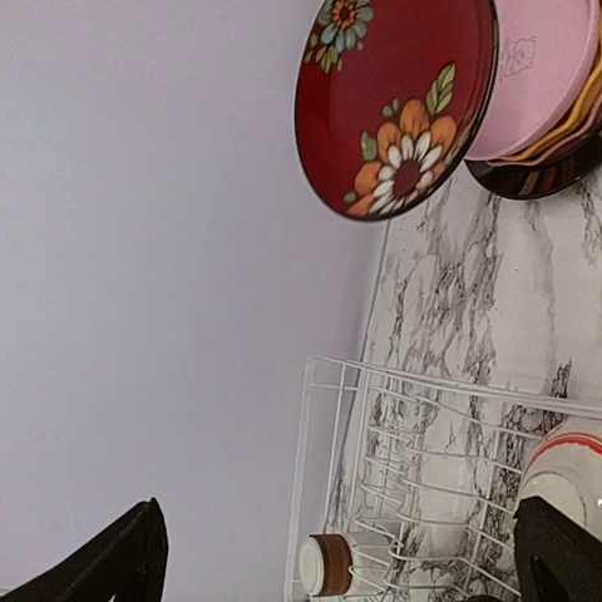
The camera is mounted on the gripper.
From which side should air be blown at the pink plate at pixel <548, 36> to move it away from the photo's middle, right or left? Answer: Left
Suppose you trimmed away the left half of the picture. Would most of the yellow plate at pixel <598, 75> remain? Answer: Yes
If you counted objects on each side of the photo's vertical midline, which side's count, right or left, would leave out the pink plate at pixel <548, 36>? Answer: Left
